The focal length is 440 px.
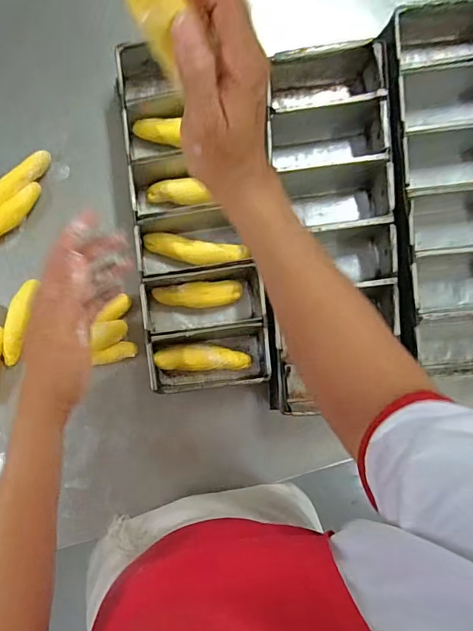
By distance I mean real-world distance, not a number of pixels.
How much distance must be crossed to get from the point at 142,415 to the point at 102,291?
276 mm

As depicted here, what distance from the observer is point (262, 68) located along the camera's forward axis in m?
0.327

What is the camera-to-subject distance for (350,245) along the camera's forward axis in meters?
0.715

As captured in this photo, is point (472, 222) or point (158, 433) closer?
point (158, 433)

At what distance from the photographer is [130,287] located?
24.86 inches

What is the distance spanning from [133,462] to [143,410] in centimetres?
7.9

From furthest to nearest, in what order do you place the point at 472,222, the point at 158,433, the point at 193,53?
1. the point at 472,222
2. the point at 158,433
3. the point at 193,53

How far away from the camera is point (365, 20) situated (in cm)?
74.8

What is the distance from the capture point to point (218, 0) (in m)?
0.308

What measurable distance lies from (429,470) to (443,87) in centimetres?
63.0

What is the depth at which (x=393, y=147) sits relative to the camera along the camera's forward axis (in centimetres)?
66.0

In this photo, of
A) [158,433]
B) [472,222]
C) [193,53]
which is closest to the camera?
[193,53]

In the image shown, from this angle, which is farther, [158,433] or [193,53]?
[158,433]

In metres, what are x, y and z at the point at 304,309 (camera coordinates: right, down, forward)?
(0.048, 0.003, 0.388)

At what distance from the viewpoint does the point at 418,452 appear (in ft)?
1.060

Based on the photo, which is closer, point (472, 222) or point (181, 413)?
point (181, 413)

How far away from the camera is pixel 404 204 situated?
649 millimetres

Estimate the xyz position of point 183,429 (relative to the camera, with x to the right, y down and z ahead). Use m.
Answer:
(-0.086, 0.177, 0.630)

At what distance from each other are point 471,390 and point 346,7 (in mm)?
575

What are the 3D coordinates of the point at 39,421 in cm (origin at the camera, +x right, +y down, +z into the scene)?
(-15.8, 8.7, 31.5)

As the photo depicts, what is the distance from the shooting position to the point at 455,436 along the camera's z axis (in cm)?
32.2

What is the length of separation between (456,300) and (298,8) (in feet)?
1.579

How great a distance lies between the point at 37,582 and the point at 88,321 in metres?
0.230
